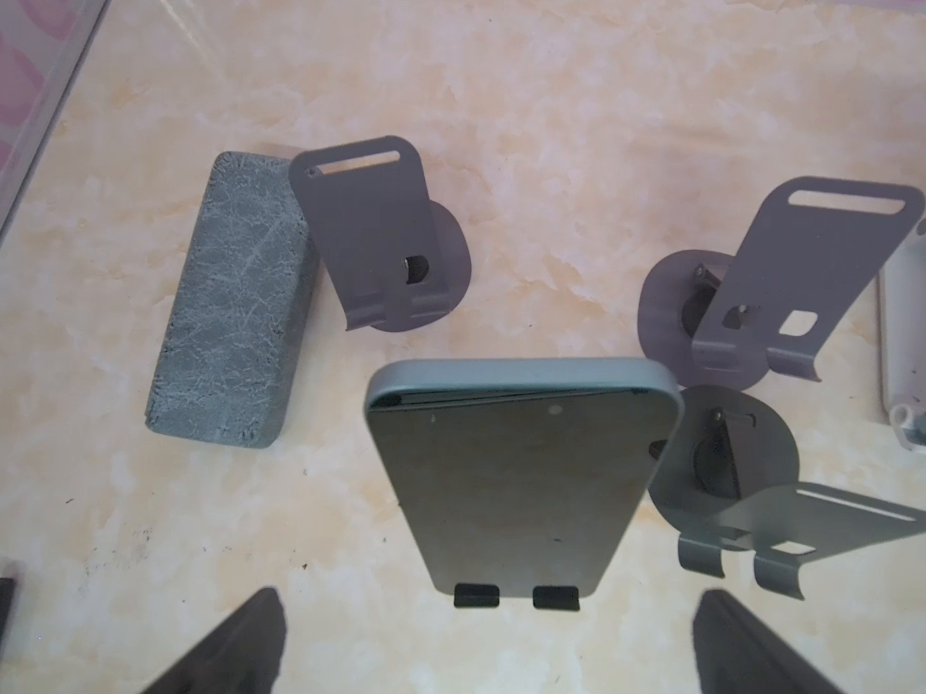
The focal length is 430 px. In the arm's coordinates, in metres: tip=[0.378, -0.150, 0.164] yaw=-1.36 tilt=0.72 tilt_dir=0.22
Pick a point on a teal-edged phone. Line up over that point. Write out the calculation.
Teal-edged phone: pixel (518, 449)
Where the gripper would land: (491, 560)
Gap right in the image ≈ 0.006 m
Gap up in the image ≈ 0.033 m
Image right, in the arm's axes = (cos(yaw), sin(yaw)) = (cos(-1.36), sin(-1.36)) = (0.209, -0.978)
Image up, in the arm's axes = (-sin(yaw), cos(yaw)) = (0.978, 0.209)
Move = gap right * image right + gap up * image up = 0.006 * (0.209, -0.978) + 0.033 * (0.978, 0.209) = (0.034, 0.001) m
Goal = tip + move = (0.378, -0.150) + (0.034, 0.001) = (0.412, -0.149) m
Distance to move = sqrt(0.034^2 + 0.001^2) = 0.034 m
Lined up to begin with (within 0.02 m)? 0.034 >= 0.02, so no
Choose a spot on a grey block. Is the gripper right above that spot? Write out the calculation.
Grey block: pixel (226, 368)
Where the gripper would land: (491, 560)
Gap right in the image ≈ -0.146 m
Gap up in the image ≈ 0.083 m
Image right, in the arm's axes = (cos(yaw), sin(yaw)) = (cos(-1.36), sin(-1.36)) = (0.209, -0.978)
Image up, in the arm's axes = (-sin(yaw), cos(yaw)) = (0.978, 0.209)
Move = gap right * image right + gap up * image up = -0.146 * (0.209, -0.978) + 0.083 * (0.978, 0.209) = (0.051, 0.160) m
Goal = tip + move = (0.378, -0.150) + (0.051, 0.160) = (0.429, 0.010) m
Distance to move = sqrt(0.051^2 + 0.160^2) = 0.168 m
Lined up (within 0.02 m)? 0.168 >= 0.02, so no
